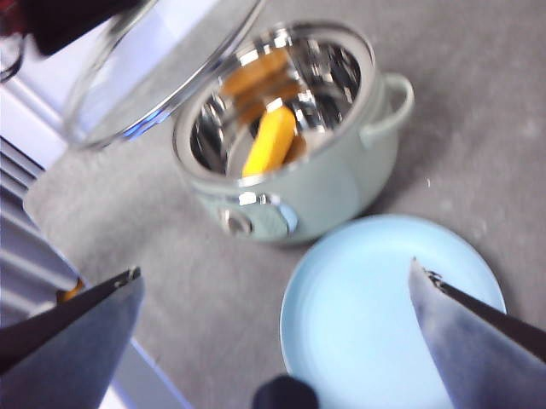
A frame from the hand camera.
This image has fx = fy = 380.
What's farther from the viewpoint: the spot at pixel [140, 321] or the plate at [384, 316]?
spot at pixel [140, 321]
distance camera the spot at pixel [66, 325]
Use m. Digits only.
0.087
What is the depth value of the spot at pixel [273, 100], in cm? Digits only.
49.0
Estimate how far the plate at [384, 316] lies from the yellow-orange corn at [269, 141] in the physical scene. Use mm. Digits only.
229
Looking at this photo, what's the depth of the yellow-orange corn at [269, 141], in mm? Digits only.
451
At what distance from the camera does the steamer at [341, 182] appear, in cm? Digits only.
37.1
